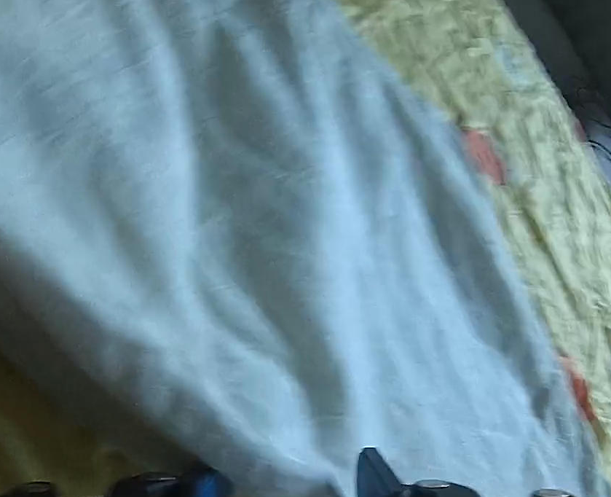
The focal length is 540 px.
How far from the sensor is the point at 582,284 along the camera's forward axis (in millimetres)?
450

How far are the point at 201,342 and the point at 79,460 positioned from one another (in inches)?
1.74

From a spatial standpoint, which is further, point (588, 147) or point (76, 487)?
point (588, 147)

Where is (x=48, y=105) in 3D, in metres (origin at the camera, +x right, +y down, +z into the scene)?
(-0.066, -0.039, 0.127)

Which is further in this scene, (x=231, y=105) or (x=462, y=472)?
(x=462, y=472)

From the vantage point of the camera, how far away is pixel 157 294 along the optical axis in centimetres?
13.4

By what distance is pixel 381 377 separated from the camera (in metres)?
0.199

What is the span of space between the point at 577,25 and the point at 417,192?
1250 mm

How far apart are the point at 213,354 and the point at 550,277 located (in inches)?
12.99

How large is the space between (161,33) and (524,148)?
1.222ft

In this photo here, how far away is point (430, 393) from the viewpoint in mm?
220

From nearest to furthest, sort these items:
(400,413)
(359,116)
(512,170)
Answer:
(400,413) < (359,116) < (512,170)

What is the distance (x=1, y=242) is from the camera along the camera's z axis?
97mm

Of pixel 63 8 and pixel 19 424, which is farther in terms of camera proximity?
pixel 63 8

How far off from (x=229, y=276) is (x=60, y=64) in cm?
8.0

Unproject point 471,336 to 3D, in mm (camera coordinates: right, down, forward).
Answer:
(83, 42, 260)

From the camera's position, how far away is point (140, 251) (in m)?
0.136

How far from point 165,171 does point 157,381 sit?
0.066m

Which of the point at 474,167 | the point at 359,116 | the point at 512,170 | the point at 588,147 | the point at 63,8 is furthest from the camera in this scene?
the point at 588,147

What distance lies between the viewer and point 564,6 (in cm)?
116.6

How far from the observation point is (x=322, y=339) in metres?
0.172

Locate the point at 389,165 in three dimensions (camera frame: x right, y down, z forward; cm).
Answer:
(3.7, -3.8, 24.1)

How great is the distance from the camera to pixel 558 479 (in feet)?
0.957
